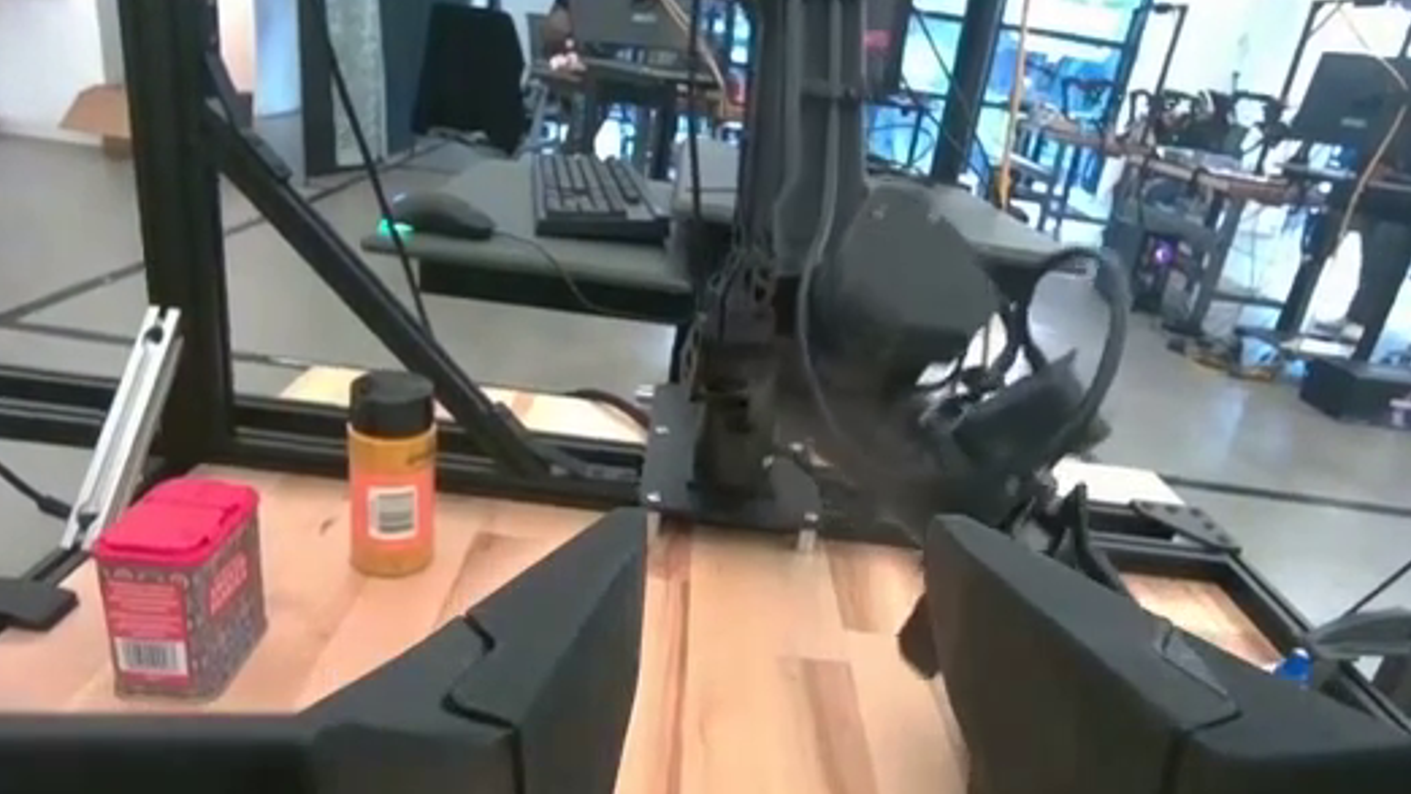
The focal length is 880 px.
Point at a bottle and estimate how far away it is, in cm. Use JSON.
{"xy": [388, 391], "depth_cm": 47.9}
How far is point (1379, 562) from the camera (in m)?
2.60
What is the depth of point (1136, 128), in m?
4.57
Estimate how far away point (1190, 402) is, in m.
3.71
